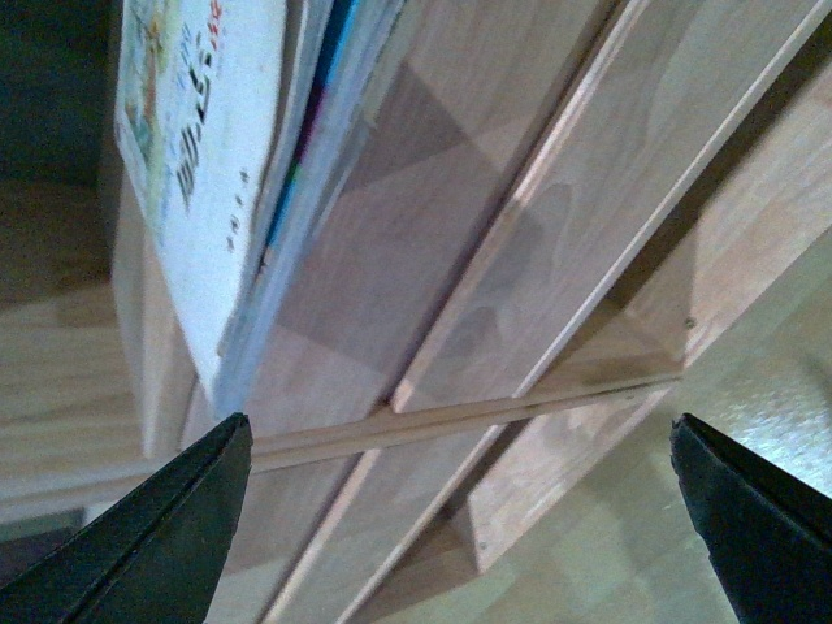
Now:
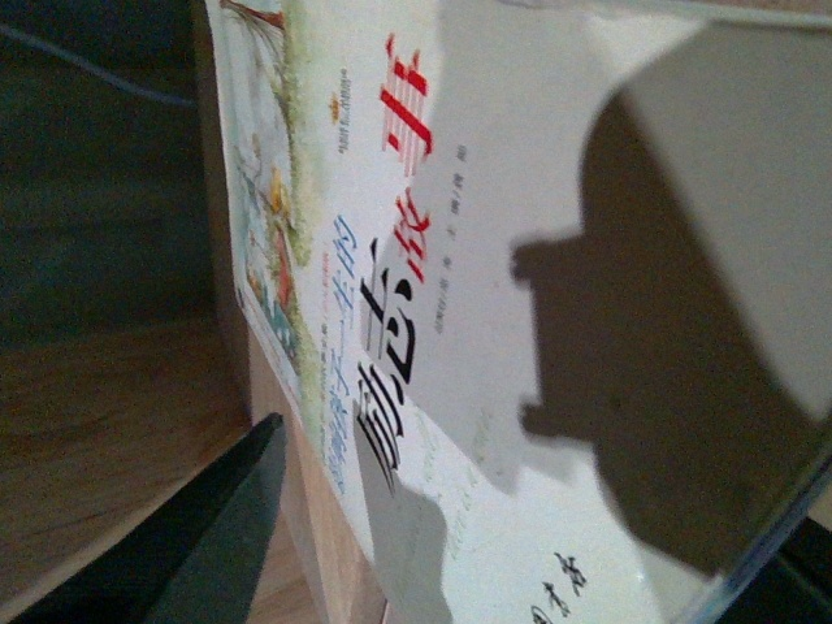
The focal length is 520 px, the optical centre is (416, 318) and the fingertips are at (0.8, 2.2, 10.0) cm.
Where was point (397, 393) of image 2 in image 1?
[198, 135]
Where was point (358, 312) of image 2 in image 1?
[186, 90]
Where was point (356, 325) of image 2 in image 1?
[185, 100]
